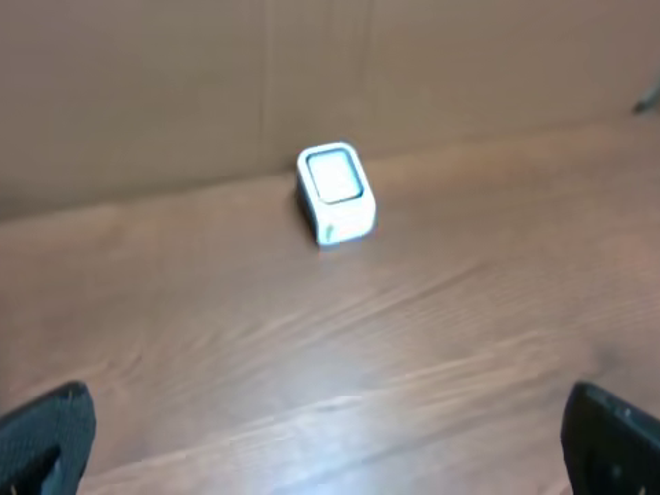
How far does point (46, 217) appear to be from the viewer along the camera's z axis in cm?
62.8

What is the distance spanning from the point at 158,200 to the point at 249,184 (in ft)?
0.46

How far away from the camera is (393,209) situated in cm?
71.8

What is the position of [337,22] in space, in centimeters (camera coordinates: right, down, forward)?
(0.9, -28.6, 56.6)

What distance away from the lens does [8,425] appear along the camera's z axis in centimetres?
6.5

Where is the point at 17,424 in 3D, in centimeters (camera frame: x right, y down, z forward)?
(-4.8, 2.7, 6.6)

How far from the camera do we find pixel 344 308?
0.60 m

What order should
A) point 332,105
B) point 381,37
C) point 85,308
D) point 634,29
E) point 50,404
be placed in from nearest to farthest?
1. point 50,404
2. point 85,308
3. point 381,37
4. point 332,105
5. point 634,29

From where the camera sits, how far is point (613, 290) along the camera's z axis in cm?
67.4

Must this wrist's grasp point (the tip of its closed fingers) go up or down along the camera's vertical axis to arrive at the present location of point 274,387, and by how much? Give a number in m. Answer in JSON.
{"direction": "down", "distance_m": 0.131}

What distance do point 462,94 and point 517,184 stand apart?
0.19m

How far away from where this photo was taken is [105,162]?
0.61 meters

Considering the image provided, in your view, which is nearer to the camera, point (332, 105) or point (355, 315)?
point (355, 315)

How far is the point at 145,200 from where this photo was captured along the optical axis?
0.67 metres

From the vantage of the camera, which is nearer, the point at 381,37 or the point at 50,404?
the point at 50,404

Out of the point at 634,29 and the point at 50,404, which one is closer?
the point at 50,404

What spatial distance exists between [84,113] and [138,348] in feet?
0.98

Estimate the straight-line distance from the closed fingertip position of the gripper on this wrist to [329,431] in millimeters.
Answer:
444

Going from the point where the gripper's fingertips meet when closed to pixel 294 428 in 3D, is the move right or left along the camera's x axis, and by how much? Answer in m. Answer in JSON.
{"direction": "left", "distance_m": 0.037}

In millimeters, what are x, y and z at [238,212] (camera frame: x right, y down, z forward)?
(-139, -53, 676)

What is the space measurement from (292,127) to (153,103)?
201mm

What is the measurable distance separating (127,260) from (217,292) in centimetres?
13.5

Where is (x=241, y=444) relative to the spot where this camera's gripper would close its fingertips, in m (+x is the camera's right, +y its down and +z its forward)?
(-0.094, 0.182, 0.388)

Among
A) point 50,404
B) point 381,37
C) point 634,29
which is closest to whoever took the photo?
point 50,404

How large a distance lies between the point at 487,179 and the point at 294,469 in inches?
22.37

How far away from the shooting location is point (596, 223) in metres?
0.75

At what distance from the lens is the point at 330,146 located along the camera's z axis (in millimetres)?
648
